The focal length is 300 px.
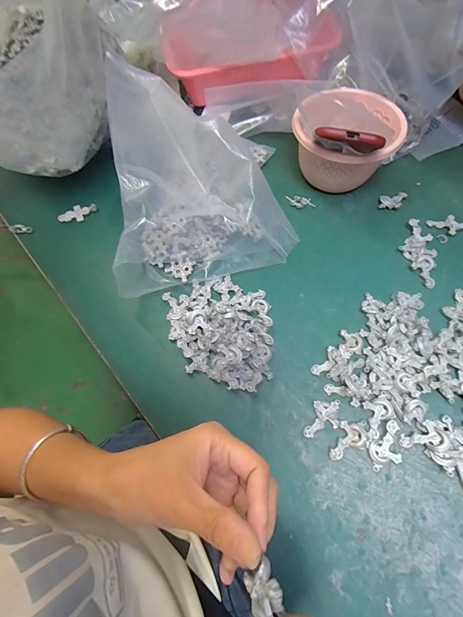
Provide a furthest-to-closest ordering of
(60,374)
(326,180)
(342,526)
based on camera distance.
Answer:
1. (60,374)
2. (326,180)
3. (342,526)

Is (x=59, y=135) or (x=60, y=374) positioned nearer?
(x=59, y=135)

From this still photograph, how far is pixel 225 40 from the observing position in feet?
1.566

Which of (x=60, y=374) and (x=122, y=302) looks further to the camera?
(x=60, y=374)

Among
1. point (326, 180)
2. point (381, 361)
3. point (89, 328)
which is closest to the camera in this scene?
point (381, 361)

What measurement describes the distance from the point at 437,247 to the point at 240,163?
302 millimetres

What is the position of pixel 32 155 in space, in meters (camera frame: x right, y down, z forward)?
(-0.281, -0.215, 0.416)

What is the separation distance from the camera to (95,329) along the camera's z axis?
392 millimetres

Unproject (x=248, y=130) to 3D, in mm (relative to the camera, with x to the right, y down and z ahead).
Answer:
(30, -312, 517)

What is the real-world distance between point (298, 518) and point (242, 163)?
0.382 metres

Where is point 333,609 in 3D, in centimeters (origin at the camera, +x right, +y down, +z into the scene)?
(8.7, 25.9, 25.4)

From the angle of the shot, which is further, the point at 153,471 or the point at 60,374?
the point at 60,374

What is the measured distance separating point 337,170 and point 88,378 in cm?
108.9

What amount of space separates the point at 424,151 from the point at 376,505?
0.532 meters

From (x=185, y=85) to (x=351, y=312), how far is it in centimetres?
46.3

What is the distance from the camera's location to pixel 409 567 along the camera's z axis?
10.47 inches

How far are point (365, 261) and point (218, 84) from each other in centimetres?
39.2

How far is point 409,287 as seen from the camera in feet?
1.287

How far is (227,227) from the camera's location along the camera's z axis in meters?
0.420

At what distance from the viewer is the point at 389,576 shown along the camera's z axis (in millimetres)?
263

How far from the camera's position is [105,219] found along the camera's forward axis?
462 millimetres

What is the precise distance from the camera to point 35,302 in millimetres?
1234

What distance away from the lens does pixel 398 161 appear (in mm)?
491
